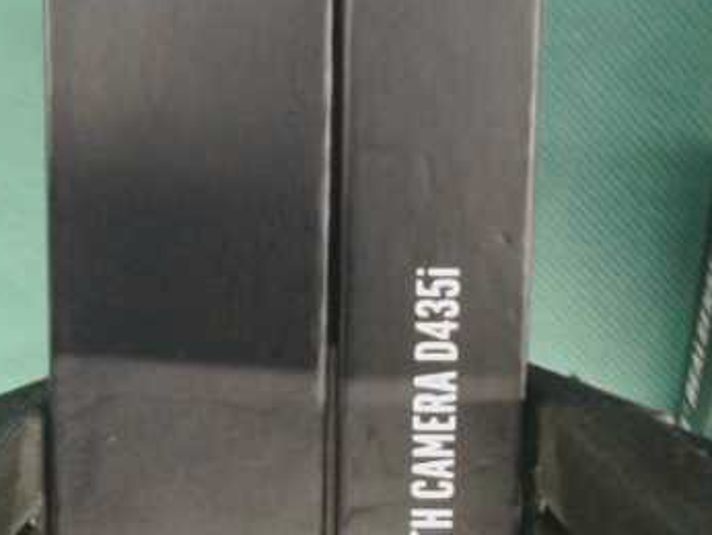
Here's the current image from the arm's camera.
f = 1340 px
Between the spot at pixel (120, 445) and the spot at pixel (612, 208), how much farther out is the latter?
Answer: about 13.0 centimeters
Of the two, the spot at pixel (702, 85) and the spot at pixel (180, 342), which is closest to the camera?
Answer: the spot at pixel (180, 342)
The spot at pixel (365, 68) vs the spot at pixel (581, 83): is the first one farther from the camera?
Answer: nope
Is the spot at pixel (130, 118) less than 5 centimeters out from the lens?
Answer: nope
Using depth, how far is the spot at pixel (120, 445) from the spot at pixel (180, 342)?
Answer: about 1.1 centimeters
